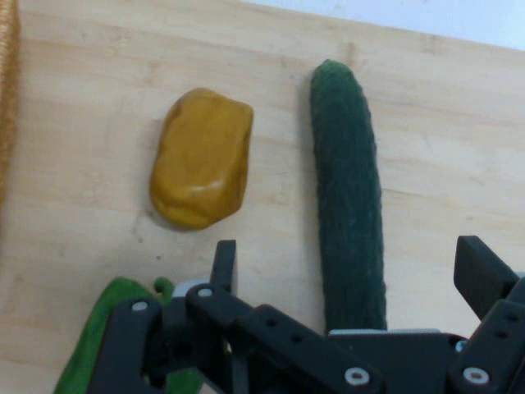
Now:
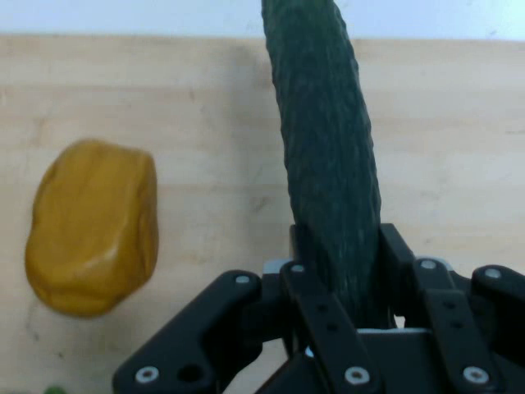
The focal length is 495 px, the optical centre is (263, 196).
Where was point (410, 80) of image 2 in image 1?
[476, 79]
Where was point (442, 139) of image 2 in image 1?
[496, 135]
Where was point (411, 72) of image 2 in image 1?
[478, 72]
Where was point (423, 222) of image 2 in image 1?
[468, 203]
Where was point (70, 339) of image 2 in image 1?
[168, 247]
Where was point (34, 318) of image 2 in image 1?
[141, 226]
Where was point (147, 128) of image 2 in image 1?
[243, 85]
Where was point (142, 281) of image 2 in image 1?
[234, 210]
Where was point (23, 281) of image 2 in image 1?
[133, 195]
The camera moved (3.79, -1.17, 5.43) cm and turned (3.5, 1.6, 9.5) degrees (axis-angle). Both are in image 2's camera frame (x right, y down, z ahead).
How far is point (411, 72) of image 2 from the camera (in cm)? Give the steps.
Match in image 1: (478, 72)
Lens distortion: small
Without the rotation = (478, 72) rotated by (-3.5, -1.6, -9.5) degrees = (438, 73)
Shift in x = 438 - 411 = 27 px
Pixels from centre = 438 - 263 = 175 px
Depth = (focal length * move right - pixels from centre * move ahead) / shift = (495 * 3.79 - 175 * 5.43) / 27 = (1876.05 - 950.25) / 27 = 925.8 / 27 = 34.3 cm
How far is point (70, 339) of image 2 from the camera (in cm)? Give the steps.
Match in image 1: (168, 247)
Lens distortion: small
Without the rotation = (168, 247) rotated by (-3.5, -1.6, -9.5) degrees = (165, 294)
Shift in x = 165 - 70 = 95 px
Pixels from centre = 165 - 263 = -98 px
Depth = (focal length * move right - pixels from centre * move ahead) / shift = (495 * 3.79 - (-98) * 5.43) / 95 = (1876.05 - (-532.14)) / 95 = 2408.19 / 95 = 25.3 cm
